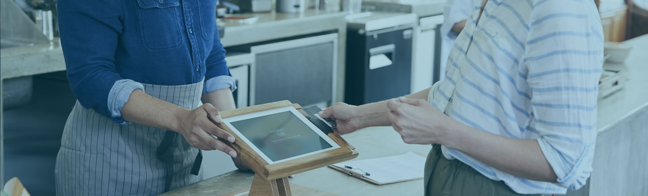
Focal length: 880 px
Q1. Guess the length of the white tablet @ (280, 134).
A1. About 0.24 metres

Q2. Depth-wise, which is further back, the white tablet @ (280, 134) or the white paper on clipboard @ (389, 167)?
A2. The white paper on clipboard

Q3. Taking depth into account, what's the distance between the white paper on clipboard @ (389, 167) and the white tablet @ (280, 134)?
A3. About 0.42 metres

